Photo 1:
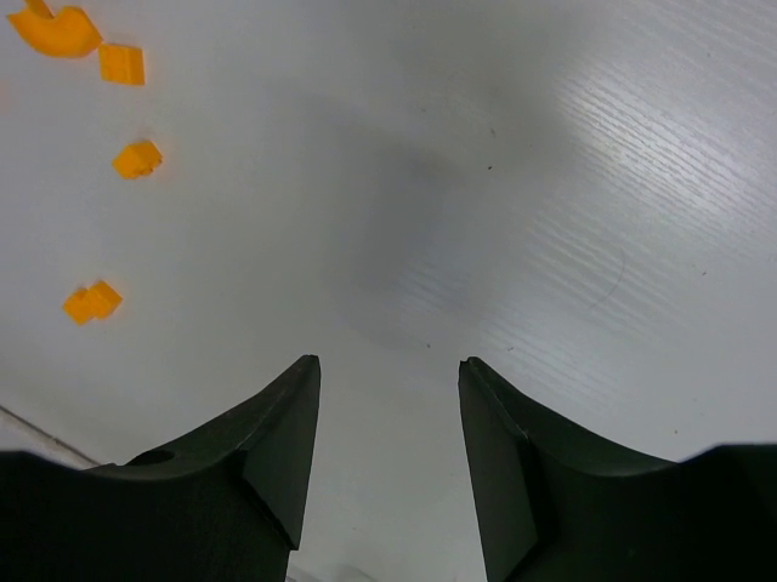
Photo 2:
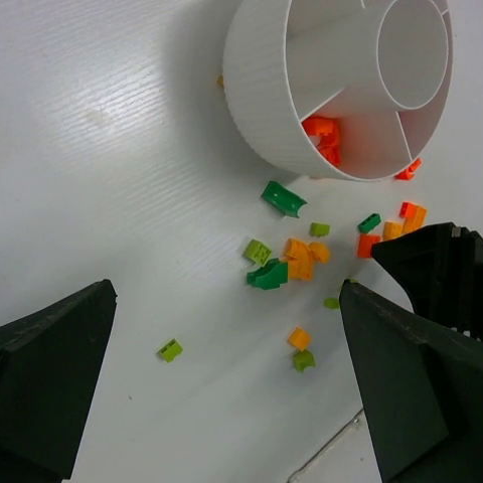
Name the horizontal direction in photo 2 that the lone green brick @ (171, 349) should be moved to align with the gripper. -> right
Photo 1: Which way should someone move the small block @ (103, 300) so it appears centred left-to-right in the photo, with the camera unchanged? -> right
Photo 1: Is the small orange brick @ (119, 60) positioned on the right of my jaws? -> no
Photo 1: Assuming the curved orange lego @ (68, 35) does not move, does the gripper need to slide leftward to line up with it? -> yes
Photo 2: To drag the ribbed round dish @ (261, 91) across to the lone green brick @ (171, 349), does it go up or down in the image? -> down
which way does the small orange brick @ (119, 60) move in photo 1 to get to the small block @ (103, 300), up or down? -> down
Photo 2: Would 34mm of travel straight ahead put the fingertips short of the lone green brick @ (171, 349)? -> yes
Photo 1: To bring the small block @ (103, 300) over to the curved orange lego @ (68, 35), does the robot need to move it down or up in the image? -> up
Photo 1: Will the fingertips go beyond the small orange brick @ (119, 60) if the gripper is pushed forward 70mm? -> no
